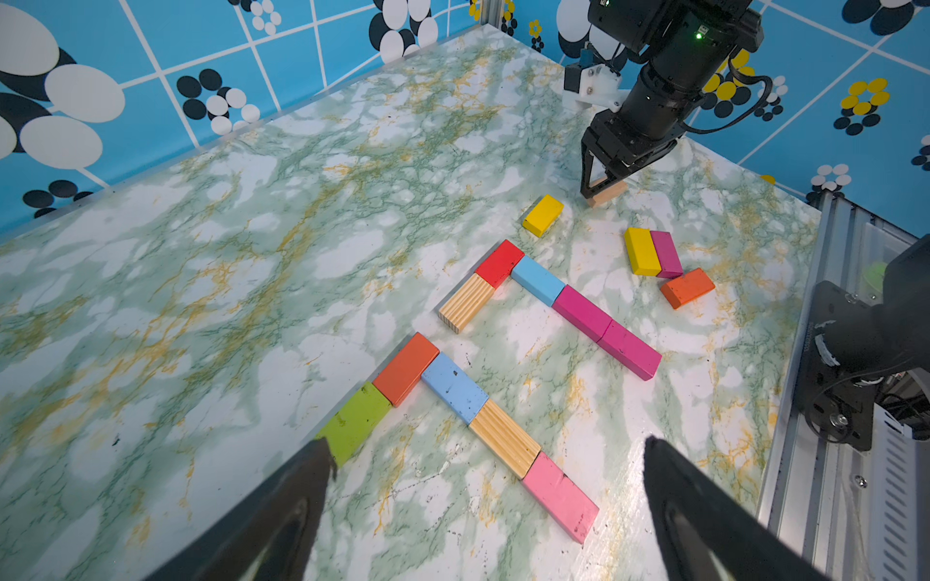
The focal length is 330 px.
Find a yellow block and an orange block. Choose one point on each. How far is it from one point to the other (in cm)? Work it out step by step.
Yellow block: at (641, 249), depth: about 41.5 cm
Orange block: at (689, 287), depth: about 39.5 cm
Difference across the image: about 6.6 cm
Depth difference = 41.5 - 39.5 = 2.0 cm
Straight-line distance = sqrt(difference across the image^2 + depth difference^2) = sqrt(6.6^2 + 2.0^2) = 6.9 cm
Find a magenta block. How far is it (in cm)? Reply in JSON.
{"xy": [621, 344], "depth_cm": 34.4}
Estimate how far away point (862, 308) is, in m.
0.426
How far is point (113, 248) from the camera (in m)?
0.340
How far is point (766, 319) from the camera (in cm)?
40.4
